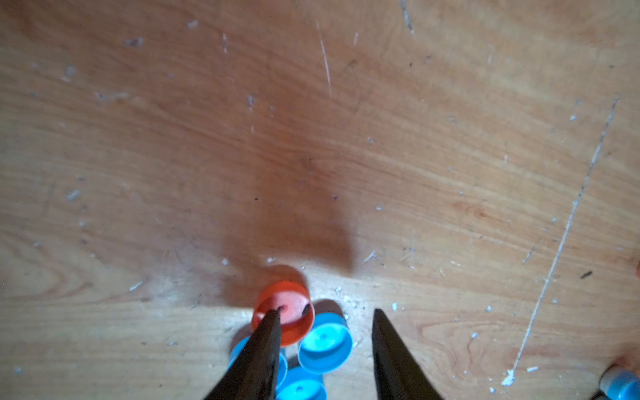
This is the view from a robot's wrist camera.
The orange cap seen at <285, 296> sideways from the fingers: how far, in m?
From here, 0.017 m to the left.
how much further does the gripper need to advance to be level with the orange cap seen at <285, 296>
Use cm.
0.5 cm.
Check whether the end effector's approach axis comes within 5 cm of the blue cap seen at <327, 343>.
yes
